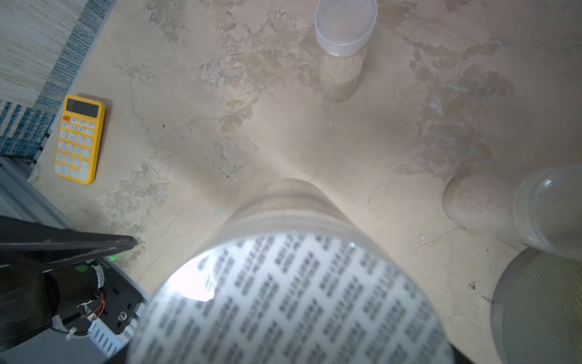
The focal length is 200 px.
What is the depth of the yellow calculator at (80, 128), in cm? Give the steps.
Real span ≈ 14.0 cm
Opposite edges: (72, 180), (85, 98)
Span in pixels = sqrt((85 - 72)^2 + (180 - 98)^2) = 83 px
Depth = focal length * real span / span in pixels = 200 * 14.0 / 83 = 33.7 cm
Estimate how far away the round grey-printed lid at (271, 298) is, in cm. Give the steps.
Real span ≈ 7.3 cm
Opposite edges: (154, 298), (426, 298)
Span in pixels = 426 - 154 = 272 px
Depth = focal length * real span / span in pixels = 200 * 7.3 / 272 = 5.4 cm
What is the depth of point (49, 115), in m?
0.45
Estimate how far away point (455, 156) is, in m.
0.27
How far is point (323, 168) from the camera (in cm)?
29.8
